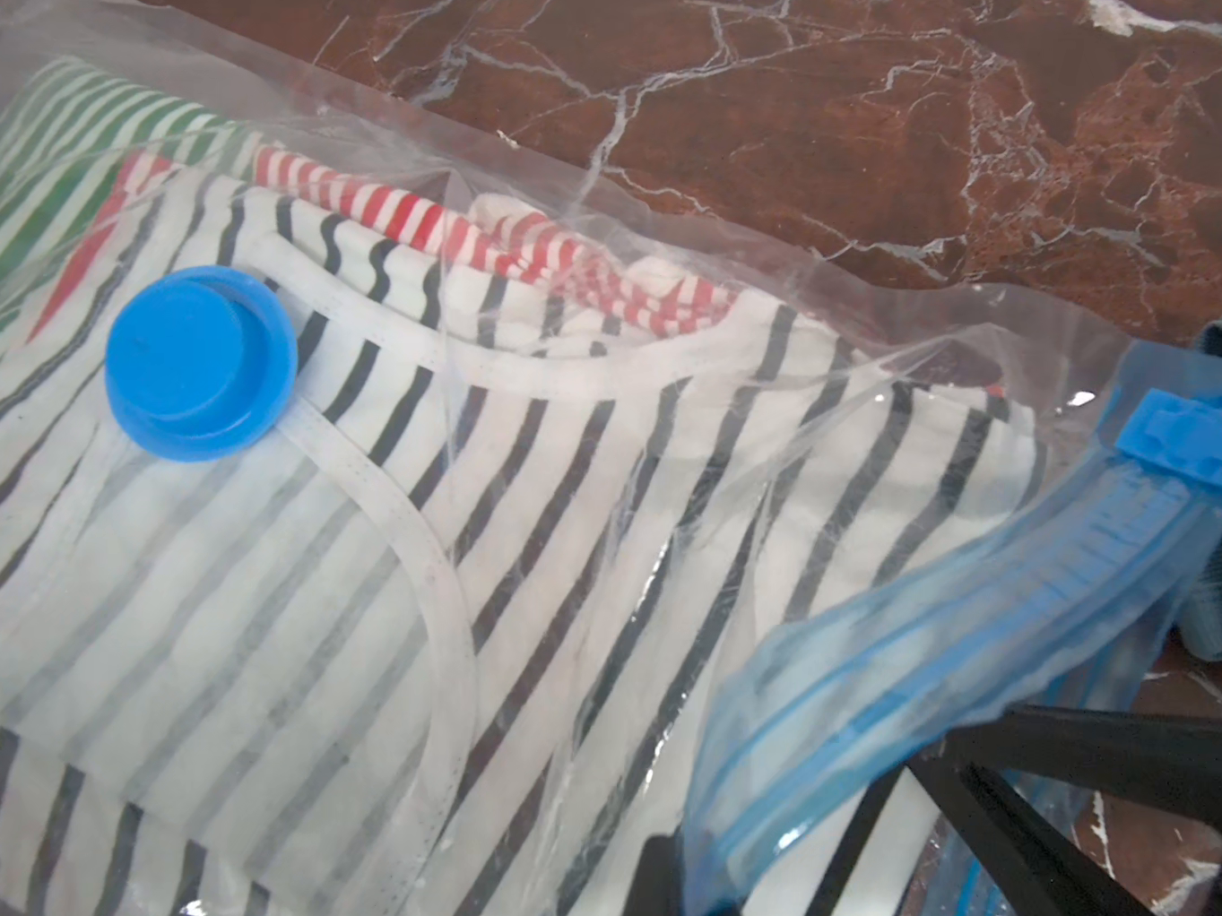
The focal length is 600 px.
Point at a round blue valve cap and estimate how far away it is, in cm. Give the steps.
Location: (198, 362)
Endpoints: (198, 267), (205, 461)
Apparent size = sqrt((205 - 198)^2 + (461 - 267)^2) = 194 px
Real size ≈ 5.4 cm
Distance = focal length * real size / apparent size = 600 * 5.4 / 194 = 16.7 cm
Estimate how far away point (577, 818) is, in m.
0.164
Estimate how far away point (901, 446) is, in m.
0.180
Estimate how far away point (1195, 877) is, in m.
0.177
